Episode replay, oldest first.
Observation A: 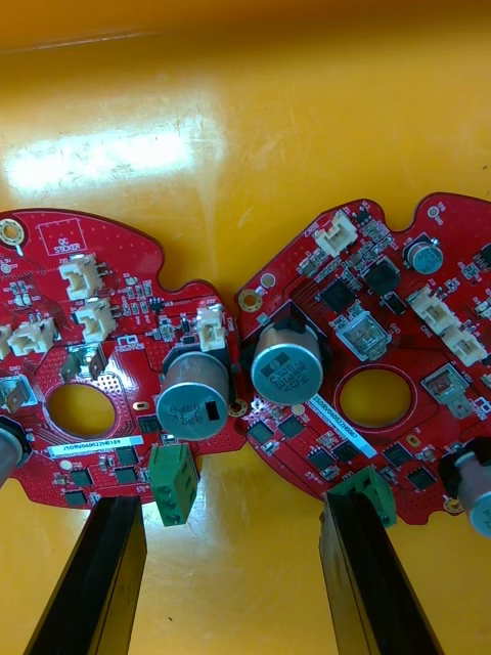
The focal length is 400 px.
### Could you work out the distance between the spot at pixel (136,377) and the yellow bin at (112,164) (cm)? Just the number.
5.4

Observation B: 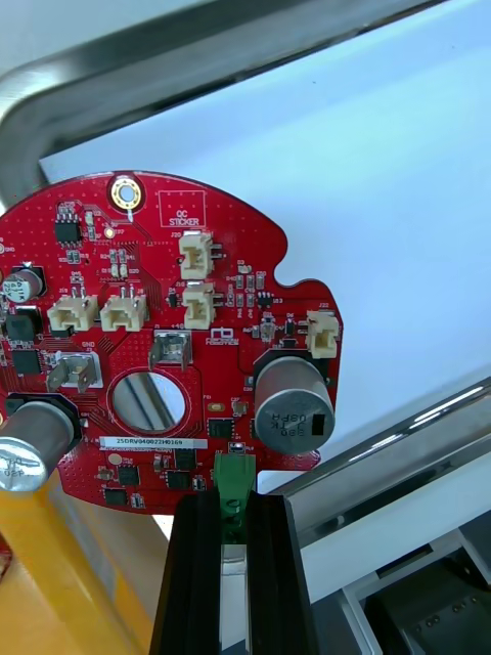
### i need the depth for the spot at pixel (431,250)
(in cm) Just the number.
22.4

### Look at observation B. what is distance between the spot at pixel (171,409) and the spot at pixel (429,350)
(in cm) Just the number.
15.6

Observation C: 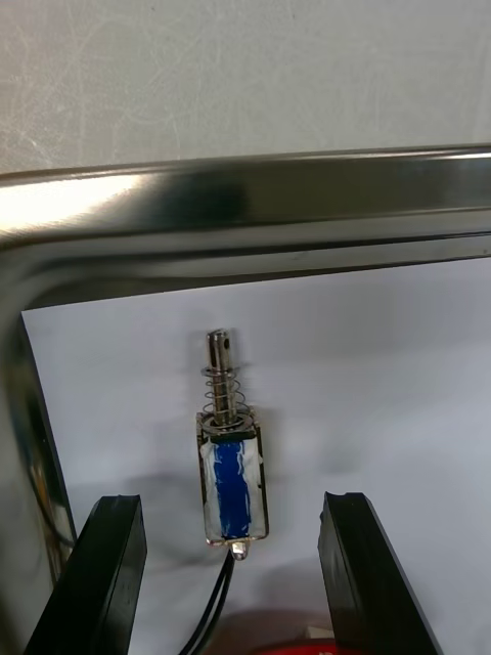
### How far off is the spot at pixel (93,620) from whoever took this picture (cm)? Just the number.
6.8

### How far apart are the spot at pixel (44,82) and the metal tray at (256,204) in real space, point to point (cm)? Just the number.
5.9

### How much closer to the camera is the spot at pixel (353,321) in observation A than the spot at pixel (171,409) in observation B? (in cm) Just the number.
11.5

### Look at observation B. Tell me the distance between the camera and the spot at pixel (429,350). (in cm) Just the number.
24.2

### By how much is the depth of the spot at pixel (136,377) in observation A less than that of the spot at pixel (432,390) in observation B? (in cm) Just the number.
14.6

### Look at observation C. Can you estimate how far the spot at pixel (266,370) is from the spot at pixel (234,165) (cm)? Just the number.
5.6

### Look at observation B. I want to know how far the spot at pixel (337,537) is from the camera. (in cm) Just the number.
26.7

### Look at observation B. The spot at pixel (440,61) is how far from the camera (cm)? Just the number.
19.9

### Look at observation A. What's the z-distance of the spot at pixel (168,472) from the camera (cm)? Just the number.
10.5

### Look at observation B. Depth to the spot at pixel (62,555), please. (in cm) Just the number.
15.0

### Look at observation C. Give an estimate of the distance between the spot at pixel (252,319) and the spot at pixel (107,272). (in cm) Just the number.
3.6

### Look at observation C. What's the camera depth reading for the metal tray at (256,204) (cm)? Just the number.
6.8

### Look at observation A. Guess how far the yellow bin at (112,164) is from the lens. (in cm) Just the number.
9.9

